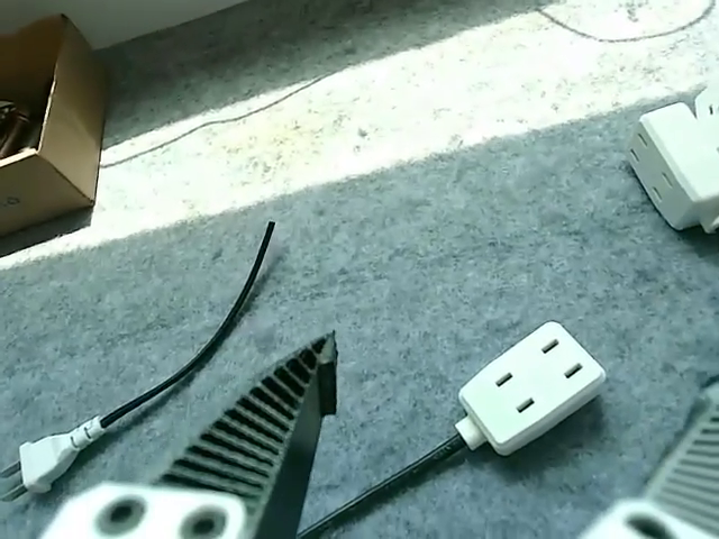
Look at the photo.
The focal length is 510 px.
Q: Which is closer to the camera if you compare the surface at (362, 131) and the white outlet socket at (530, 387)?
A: The white outlet socket at (530, 387).
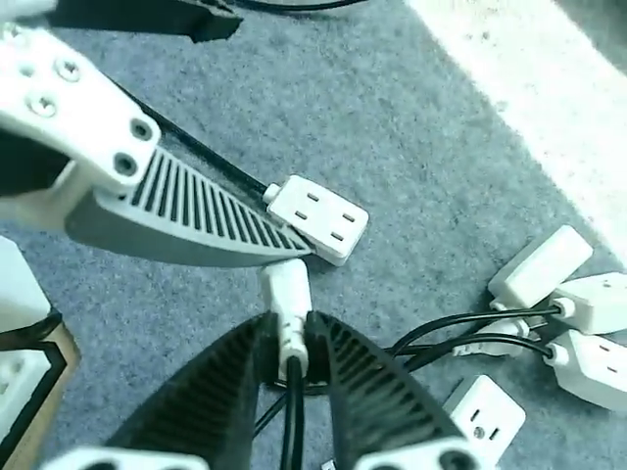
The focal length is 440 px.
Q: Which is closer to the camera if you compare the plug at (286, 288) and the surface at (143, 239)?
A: The surface at (143, 239).
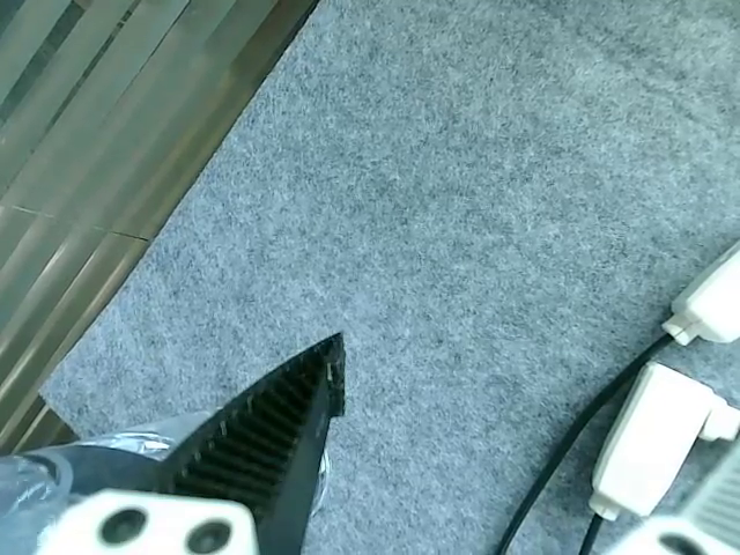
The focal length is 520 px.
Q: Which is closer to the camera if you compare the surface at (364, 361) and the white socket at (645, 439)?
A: The white socket at (645, 439).
